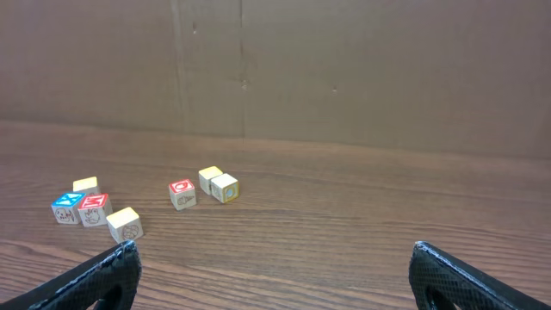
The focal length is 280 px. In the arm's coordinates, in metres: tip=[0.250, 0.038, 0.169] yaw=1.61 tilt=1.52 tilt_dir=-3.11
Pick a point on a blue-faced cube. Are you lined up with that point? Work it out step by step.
Blue-faced cube: at (65, 206)
Spot straight below the gripper: below the picture
Offset right in the picture ≈ -0.270 m
Offset up in the picture ≈ 0.223 m
Picture right, in the arm's axes = (cos(yaw), sin(yaw)) = (cos(1.61), sin(1.61)) = (-0.039, 0.999)
Picture up, in the arm's axes = (-sin(yaw), cos(yaw)) = (-0.999, -0.039)
Move = offset right * picture right + offset up * picture up = -0.270 * (-0.039, 0.999) + 0.223 * (-0.999, -0.039) = (-0.212, -0.278) m
New position = tip + move = (0.250, 0.038) + (-0.212, -0.278) = (0.038, -0.240) m
Length of the move = sqrt((-0.212)^2 + (-0.278)^2) = 0.350 m
Lined up (within 0.02 m)? 0.350 >= 0.02, so no
